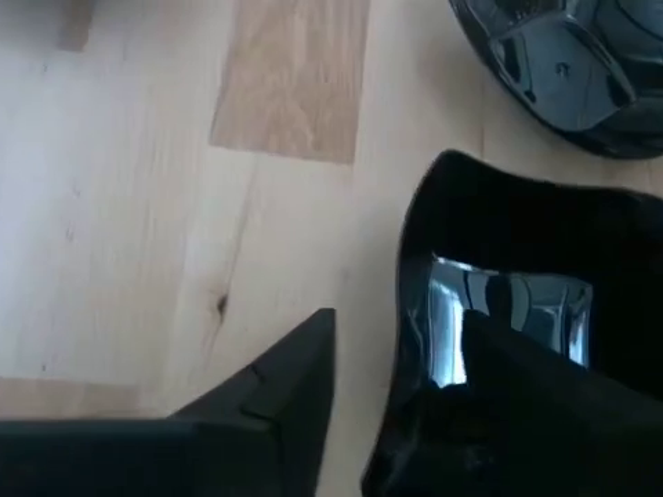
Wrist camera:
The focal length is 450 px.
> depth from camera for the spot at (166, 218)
132 mm.
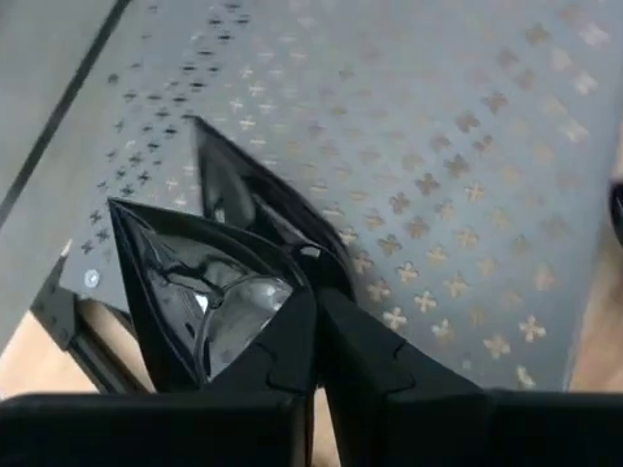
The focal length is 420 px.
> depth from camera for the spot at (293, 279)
127 mm.
